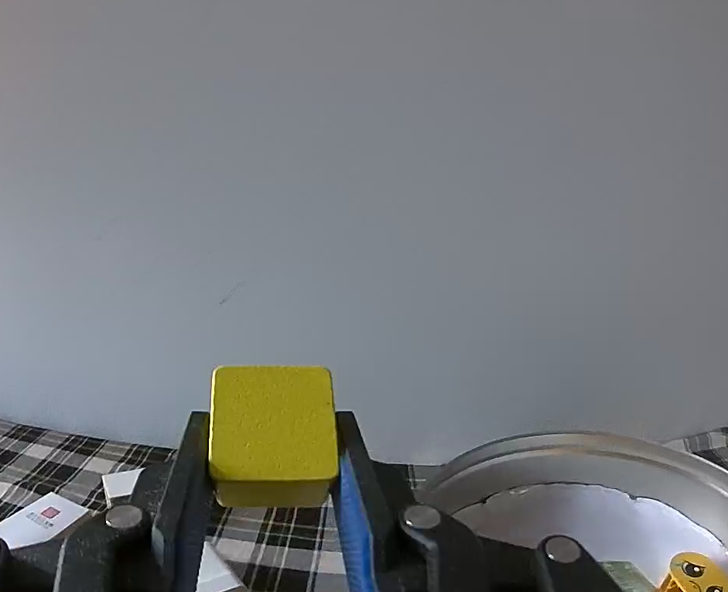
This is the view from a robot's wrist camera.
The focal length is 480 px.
Give me the depth of point (174,264). No need to be exact. -> 358 mm.
What's the range from the camera to point (5,463)? No need to be exact. -> 306 mm.
What depth would a depth sensor at the camera report for point (237,123)? No need to be exact. -> 337 mm.
